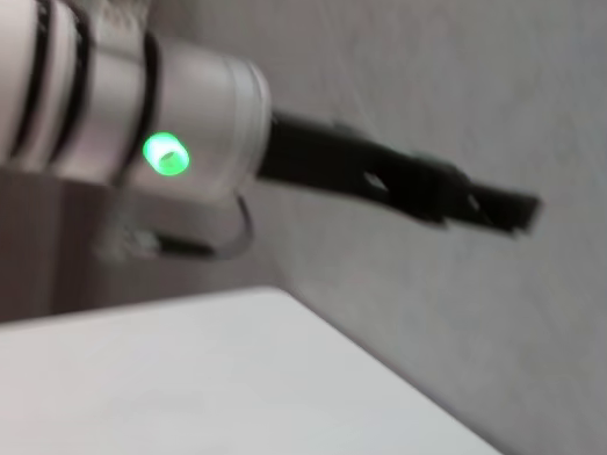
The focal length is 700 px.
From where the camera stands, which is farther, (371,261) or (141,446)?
(371,261)

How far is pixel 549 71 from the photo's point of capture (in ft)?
1.969

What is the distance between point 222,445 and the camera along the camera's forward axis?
0.595 meters

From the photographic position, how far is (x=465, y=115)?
669 mm

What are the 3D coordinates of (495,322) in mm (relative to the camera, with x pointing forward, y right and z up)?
(661, 181, -90)

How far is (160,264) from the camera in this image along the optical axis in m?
1.198

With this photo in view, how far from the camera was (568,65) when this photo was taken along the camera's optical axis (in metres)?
0.587

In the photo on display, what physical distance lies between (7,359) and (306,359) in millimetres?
294

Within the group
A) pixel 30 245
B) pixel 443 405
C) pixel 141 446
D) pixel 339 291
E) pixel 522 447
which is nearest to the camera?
pixel 141 446

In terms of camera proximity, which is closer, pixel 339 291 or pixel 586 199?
pixel 586 199

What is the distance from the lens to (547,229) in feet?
2.006

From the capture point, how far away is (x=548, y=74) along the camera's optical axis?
601 mm

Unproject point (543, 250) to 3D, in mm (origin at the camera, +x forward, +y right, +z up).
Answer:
(616, 211, -20)

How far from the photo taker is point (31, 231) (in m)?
1.555

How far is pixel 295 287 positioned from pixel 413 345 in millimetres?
207

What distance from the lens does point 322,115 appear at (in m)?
0.835

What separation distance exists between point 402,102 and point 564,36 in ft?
0.611

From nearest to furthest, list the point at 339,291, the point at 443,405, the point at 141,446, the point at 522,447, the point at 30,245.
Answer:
the point at 141,446 < the point at 522,447 < the point at 443,405 < the point at 339,291 < the point at 30,245

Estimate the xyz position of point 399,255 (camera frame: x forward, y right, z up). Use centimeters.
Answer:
(75.0, 10.3, -3.1)

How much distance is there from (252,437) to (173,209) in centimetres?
58.6

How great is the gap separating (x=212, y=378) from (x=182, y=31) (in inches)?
23.70

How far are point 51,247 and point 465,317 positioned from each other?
3.754 feet

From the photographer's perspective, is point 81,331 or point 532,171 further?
point 81,331
